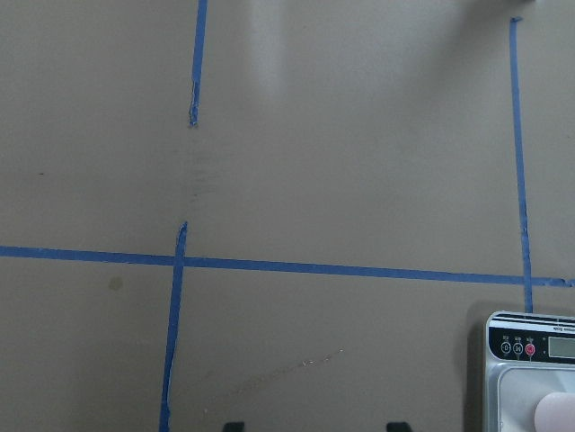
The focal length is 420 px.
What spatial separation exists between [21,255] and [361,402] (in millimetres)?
376

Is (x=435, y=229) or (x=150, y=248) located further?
(x=435, y=229)

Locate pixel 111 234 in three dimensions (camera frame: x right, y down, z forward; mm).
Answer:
(-180, 16, 427)

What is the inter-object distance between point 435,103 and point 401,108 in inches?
1.79

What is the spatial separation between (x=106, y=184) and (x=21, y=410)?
0.23 m

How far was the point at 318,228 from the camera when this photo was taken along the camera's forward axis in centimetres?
46.3

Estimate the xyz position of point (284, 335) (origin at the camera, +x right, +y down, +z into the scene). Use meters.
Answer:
(-0.004, 0.122, 0.438)

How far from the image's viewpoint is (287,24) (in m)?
0.50

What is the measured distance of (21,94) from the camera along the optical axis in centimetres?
43.5

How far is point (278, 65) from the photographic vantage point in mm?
488

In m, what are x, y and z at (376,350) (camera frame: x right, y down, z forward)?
(0.096, 0.142, 0.451)

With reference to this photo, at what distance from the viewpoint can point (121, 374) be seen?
1.335 feet

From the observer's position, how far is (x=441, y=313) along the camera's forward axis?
0.47 meters

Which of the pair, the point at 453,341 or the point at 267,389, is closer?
the point at 267,389

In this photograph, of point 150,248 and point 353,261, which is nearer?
point 150,248

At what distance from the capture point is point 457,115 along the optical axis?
51.4 centimetres

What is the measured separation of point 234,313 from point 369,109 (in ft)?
0.92

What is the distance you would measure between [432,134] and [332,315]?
24.7cm

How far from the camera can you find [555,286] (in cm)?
49.7

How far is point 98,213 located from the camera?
428 mm

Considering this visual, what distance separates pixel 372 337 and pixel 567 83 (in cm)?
42.6
